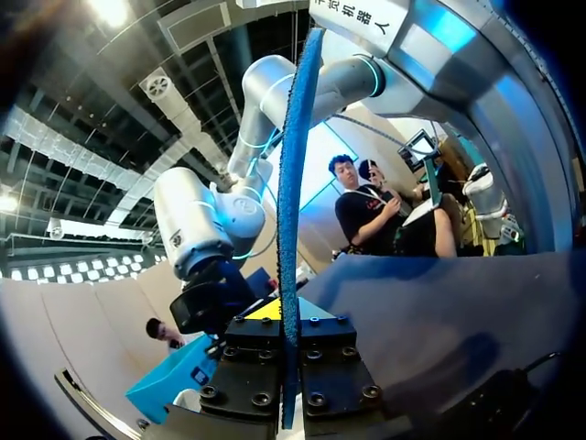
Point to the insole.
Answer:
[291,230]

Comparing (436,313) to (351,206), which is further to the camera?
(351,206)

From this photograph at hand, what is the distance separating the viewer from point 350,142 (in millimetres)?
2185

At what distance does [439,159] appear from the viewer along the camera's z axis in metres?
1.69

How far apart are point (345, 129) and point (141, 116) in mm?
4363

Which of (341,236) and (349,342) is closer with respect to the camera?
(349,342)

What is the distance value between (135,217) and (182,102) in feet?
12.65

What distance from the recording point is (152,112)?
3067mm

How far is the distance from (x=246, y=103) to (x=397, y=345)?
0.55 meters

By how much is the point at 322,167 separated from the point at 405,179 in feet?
4.05

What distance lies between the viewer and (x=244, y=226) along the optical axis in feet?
1.11

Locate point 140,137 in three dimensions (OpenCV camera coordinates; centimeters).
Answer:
(-372.0, -213.3, 333.1)

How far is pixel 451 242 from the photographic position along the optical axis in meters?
0.76

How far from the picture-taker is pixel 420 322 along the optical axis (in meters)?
0.22

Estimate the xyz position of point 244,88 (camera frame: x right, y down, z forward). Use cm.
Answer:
(-10.0, -29.3, 33.4)

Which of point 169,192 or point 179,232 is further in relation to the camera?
point 169,192

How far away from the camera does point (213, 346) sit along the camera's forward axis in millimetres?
200

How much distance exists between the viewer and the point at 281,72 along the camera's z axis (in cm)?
29.3
